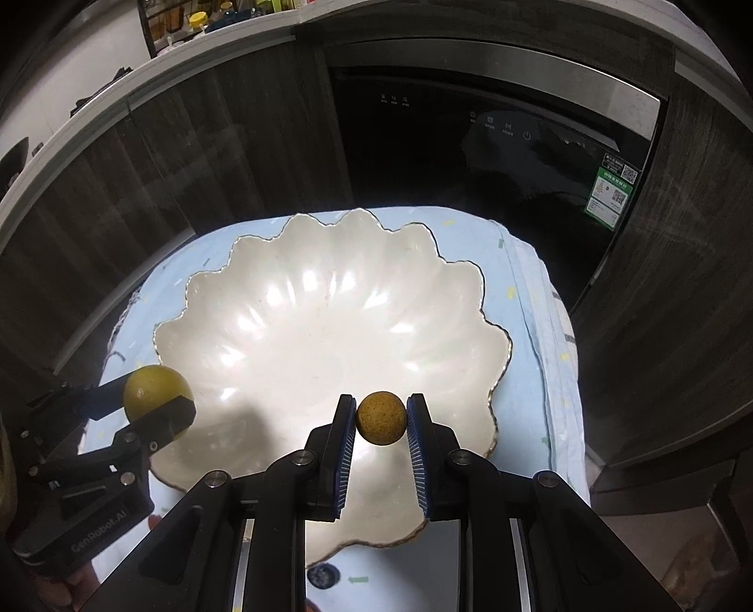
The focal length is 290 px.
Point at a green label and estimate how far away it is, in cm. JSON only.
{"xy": [612, 189], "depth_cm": 21.2}
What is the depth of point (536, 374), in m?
0.21
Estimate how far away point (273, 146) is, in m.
0.52
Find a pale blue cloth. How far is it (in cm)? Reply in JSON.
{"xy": [527, 292], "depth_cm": 25.5}
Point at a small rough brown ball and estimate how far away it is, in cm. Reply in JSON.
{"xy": [380, 418], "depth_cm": 10.5}
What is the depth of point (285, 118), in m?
0.49
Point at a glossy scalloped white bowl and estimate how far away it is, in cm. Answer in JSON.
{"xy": [330, 301], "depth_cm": 27.7}
